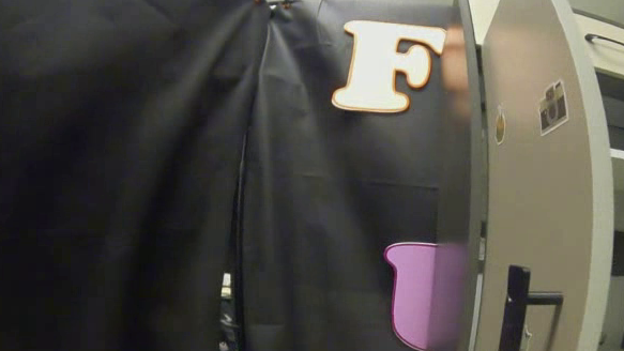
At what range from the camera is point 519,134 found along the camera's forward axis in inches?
10.84

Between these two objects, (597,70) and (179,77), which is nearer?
(597,70)

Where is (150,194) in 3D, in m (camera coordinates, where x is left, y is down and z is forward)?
(0.266, 0.023, 0.520)

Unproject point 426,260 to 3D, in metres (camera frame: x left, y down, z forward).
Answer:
(-0.245, 0.203, 0.681)

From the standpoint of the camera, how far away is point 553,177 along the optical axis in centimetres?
19.4

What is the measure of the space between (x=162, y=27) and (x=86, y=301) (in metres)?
0.482

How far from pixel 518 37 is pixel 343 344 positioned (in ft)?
2.439

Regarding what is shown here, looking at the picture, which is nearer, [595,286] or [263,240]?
[595,286]

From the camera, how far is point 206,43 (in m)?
0.632

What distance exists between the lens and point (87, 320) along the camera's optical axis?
1.213 feet

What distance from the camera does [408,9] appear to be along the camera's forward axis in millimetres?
850

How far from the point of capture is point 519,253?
24.8 cm

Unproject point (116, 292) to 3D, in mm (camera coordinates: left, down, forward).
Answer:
(307, 181, 433)

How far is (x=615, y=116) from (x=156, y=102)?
2.992ft

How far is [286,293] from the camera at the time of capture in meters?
0.715

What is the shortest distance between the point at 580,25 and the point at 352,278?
29.80 inches

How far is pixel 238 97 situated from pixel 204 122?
129mm

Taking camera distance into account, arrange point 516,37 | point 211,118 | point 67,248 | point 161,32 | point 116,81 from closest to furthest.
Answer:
point 516,37 < point 67,248 < point 116,81 < point 161,32 < point 211,118

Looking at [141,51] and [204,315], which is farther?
[204,315]

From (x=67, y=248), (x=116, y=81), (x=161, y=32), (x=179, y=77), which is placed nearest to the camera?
(x=67, y=248)

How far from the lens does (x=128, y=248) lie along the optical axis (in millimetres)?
469

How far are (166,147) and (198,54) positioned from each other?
0.732 feet

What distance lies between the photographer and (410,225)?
70.8cm
